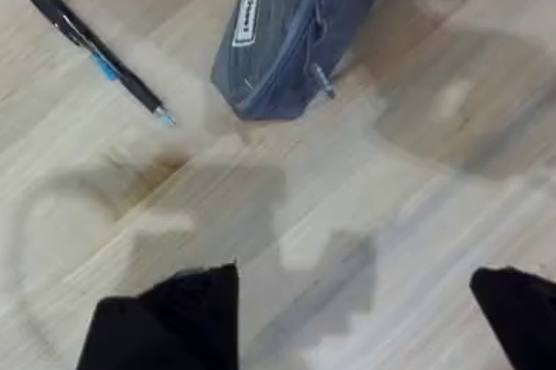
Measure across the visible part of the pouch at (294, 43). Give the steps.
Actual span ≈ 8.2 cm
Endpoints: (230, 19), (339, 61)
Span in the image = √((339 − 230)² + (61 − 19)²) = 117 px
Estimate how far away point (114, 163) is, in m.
0.39
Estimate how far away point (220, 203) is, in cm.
39.7
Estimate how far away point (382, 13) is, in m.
0.41
